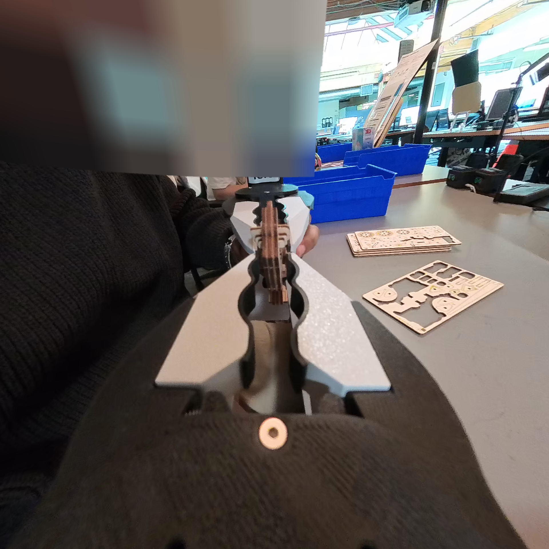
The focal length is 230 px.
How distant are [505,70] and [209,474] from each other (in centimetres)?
723.7

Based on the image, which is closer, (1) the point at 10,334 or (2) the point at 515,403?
(1) the point at 10,334

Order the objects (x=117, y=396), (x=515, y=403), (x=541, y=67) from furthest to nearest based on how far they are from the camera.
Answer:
(x=541, y=67) → (x=515, y=403) → (x=117, y=396)

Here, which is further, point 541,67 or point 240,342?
point 541,67

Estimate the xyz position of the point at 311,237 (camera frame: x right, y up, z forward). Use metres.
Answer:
(0.040, 0.040, 0.250)

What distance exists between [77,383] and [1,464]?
55mm

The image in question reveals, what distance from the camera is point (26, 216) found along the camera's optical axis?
161mm

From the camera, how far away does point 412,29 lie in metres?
4.455

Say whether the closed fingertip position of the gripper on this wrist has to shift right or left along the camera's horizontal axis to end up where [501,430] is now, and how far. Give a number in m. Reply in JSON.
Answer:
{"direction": "right", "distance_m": 0.173}

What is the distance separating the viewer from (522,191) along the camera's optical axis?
56.5cm

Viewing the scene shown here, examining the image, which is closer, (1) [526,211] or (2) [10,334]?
(2) [10,334]

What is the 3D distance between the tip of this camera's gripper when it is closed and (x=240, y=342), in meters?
0.086

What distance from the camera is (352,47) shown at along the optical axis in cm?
483.4

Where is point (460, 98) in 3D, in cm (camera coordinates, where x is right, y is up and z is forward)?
(178.4, 168.5, 220.9)

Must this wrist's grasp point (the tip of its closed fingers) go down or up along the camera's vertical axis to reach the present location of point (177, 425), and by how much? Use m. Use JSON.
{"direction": "down", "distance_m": 0.048}

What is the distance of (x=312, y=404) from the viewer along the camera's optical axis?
200 mm

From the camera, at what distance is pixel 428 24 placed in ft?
13.899

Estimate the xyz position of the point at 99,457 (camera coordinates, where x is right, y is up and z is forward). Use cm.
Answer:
(-3.7, -3.9, 4.9)

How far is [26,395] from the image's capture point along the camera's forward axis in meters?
0.154

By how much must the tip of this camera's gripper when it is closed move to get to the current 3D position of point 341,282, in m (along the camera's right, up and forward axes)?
(0.109, -0.027, 0.220)

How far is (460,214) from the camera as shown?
0.548 metres

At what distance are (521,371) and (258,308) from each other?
0.926 feet

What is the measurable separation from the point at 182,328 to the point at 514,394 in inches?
10.85

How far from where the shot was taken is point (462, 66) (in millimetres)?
2073

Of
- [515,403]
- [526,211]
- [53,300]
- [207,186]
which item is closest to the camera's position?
[53,300]

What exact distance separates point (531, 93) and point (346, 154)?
5.961 m

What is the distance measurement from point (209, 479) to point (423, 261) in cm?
44.1
